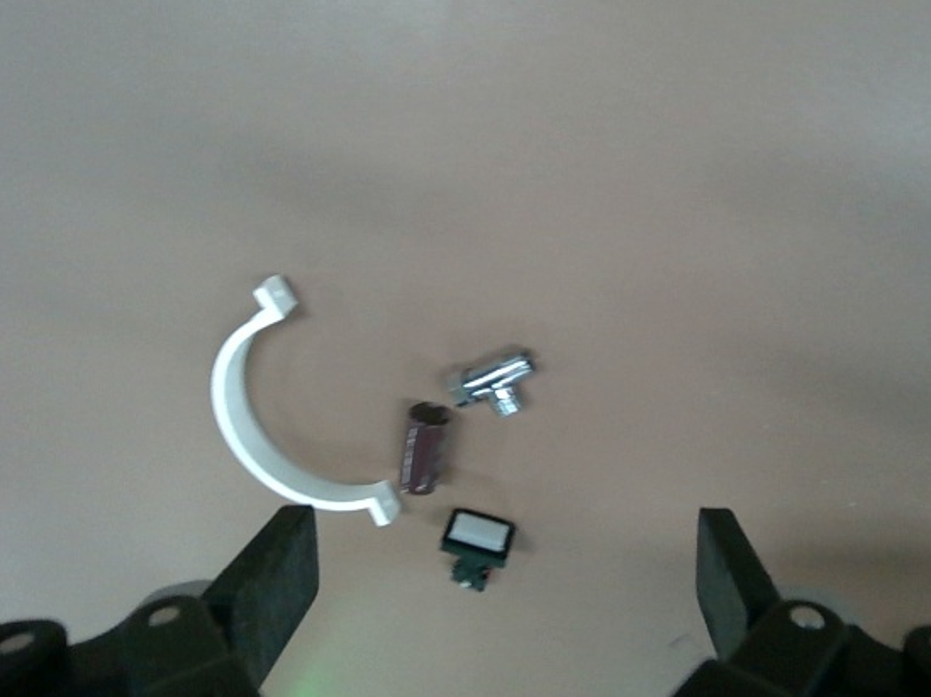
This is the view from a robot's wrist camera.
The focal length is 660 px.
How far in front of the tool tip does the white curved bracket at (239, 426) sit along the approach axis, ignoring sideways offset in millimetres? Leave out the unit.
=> 321
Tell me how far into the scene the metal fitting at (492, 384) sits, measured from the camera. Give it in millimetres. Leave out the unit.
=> 445
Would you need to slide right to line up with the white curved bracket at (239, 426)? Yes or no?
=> No.
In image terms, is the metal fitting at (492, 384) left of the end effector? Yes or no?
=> Yes.
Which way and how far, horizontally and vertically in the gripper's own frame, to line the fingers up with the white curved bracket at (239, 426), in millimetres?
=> 221 to the left; 63 down
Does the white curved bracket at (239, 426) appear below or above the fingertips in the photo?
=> Above.
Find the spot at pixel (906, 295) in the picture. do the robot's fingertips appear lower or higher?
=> Lower.
